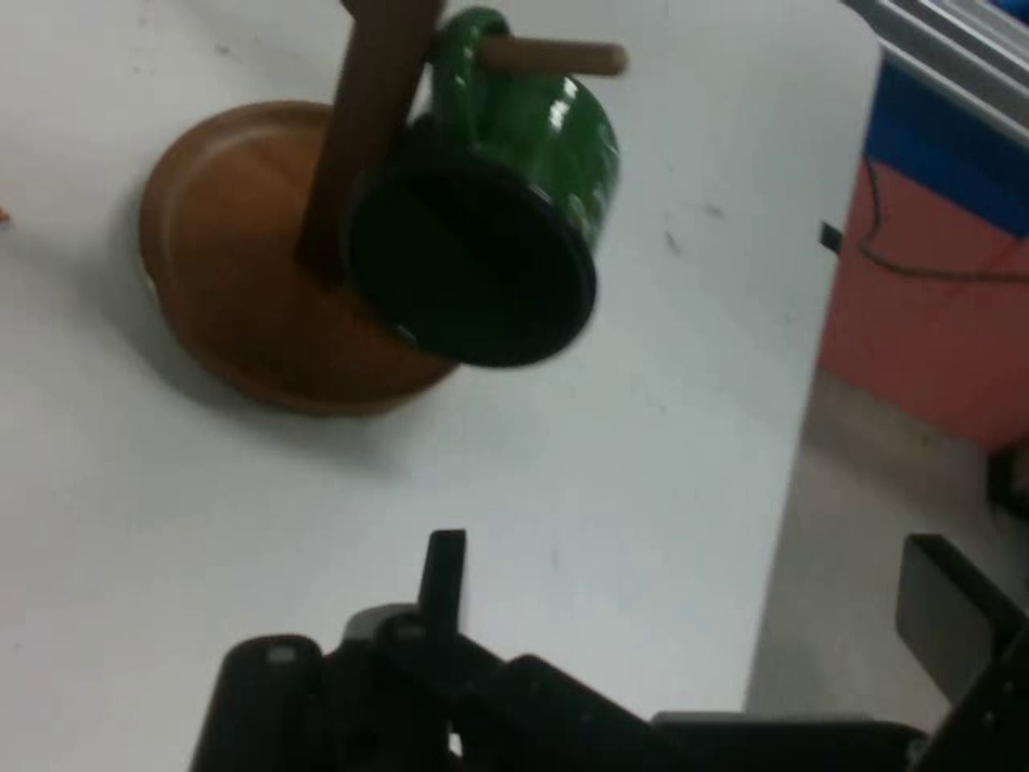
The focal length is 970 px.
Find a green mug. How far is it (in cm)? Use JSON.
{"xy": [473, 237], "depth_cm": 37.3}
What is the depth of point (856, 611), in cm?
115.9
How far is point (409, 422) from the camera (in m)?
0.42
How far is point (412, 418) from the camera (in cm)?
41.7
